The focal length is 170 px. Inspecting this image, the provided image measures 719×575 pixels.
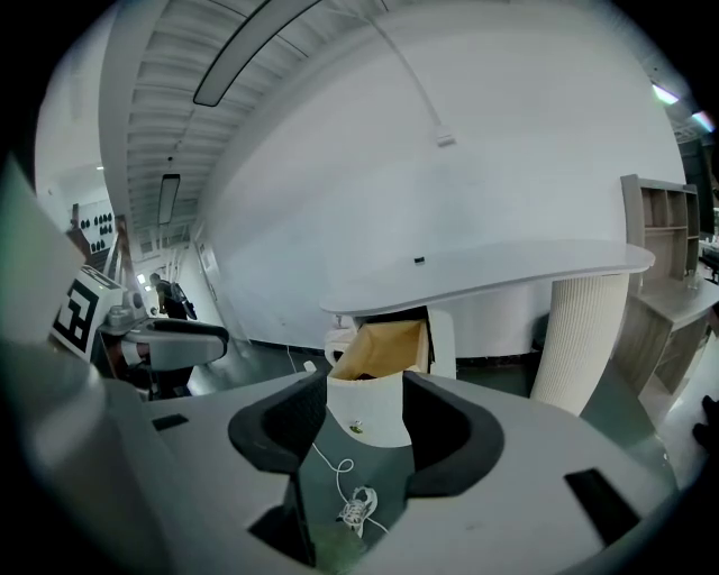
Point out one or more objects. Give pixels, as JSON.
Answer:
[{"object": "looping white cable", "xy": [327, 461]}, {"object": "laced shoe", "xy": [361, 509]}]

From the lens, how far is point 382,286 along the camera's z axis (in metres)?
0.56

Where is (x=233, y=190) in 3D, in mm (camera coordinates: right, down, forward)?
(-1443, -1099, 1477)

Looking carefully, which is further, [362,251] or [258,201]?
[258,201]

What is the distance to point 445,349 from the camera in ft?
1.83

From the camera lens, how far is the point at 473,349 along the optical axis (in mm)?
910

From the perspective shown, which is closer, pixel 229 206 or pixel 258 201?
pixel 258 201

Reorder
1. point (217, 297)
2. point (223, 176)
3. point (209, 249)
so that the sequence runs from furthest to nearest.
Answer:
1. point (217, 297)
2. point (209, 249)
3. point (223, 176)

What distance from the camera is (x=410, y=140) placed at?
2.306 ft

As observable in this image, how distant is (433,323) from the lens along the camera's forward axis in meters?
0.49

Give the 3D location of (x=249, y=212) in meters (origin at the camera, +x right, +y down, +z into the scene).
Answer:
(-1.105, -0.746, 1.420)

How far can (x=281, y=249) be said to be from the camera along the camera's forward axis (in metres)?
1.35

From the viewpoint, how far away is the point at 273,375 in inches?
62.76

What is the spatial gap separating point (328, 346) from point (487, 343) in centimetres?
99.6

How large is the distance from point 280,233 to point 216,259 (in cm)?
178.4

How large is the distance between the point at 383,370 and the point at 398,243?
0.67 metres

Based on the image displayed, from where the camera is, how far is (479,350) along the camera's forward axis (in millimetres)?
894

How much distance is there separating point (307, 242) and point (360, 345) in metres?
0.93
